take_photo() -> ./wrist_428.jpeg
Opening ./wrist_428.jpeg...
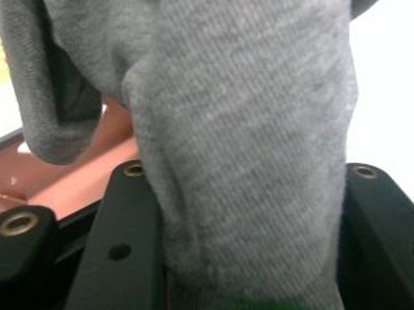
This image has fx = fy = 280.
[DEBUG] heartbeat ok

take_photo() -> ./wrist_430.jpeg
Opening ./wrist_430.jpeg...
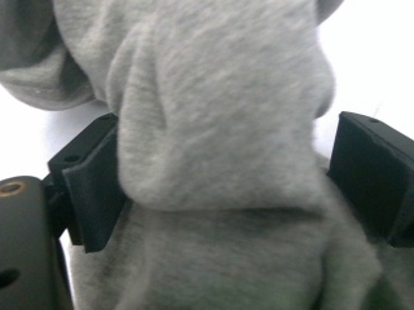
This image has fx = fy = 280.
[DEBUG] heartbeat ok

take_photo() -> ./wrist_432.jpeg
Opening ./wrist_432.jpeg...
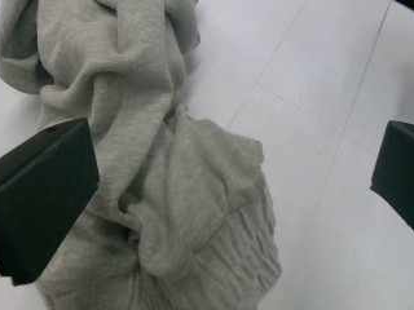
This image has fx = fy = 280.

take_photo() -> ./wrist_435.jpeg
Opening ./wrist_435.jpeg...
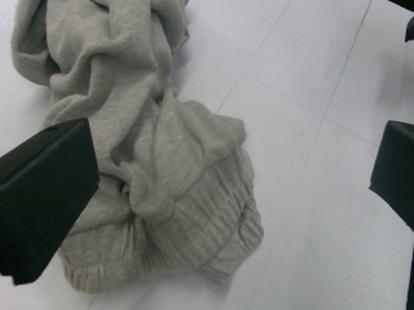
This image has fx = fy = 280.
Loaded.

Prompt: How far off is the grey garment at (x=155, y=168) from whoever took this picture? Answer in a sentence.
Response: The grey garment at (x=155, y=168) has a depth from the camera of 14.8 cm.

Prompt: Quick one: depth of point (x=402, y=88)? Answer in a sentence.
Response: Seen from the camera, point (x=402, y=88) lies at a depth of 31.0 cm.

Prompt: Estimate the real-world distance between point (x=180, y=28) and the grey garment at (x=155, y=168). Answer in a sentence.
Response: In the real scene, point (x=180, y=28) and the grey garment at (x=155, y=168) are separated by 13.3 cm, point to point.

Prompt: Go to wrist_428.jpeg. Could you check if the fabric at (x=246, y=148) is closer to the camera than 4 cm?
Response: No.

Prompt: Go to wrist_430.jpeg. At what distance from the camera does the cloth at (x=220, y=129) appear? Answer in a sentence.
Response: The cloth at (x=220, y=129) sits 6.3 cm from the camera.

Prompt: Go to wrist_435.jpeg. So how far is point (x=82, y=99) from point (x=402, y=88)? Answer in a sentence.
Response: Between point (x=82, y=99) and point (x=402, y=88), the distance is 33.4 cm.

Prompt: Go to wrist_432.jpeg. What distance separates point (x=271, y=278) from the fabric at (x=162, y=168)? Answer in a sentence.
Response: Taking depth into account, point (x=271, y=278) and the fabric at (x=162, y=168) are 10.5 cm apart.

